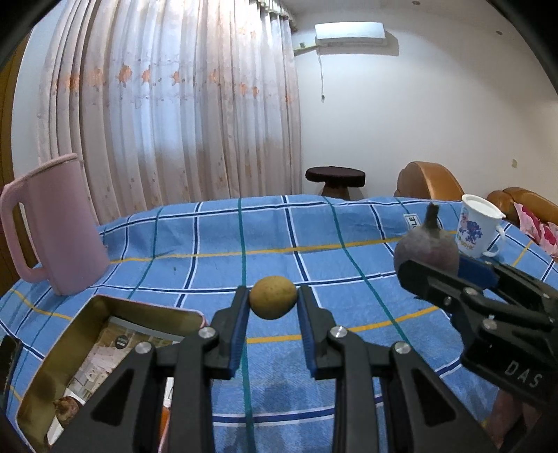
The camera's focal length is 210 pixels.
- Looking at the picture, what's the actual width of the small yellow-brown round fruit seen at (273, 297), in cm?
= 2.6
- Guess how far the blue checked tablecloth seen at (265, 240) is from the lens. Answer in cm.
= 33.0
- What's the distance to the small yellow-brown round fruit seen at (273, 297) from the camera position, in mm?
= 106
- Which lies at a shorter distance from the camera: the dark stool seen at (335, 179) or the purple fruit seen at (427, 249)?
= purple fruit
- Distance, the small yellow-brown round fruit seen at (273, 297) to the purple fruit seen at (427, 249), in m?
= 0.092
